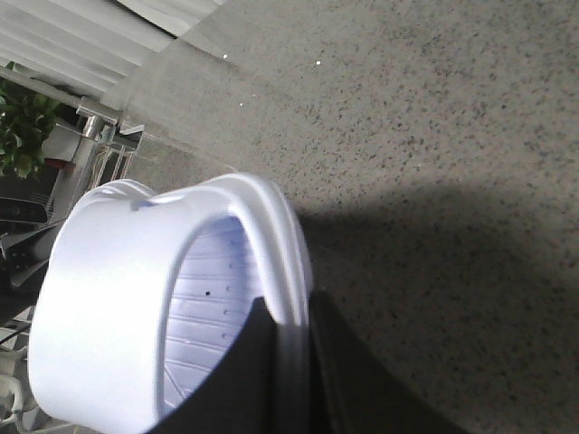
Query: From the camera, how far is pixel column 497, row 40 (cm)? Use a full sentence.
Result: The camera sees pixel column 497, row 40 at a depth of 23 cm.
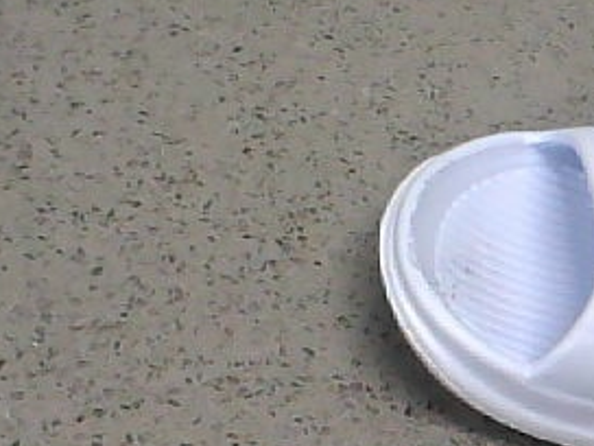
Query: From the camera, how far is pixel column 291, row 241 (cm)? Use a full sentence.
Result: The camera sees pixel column 291, row 241 at a depth of 29 cm.
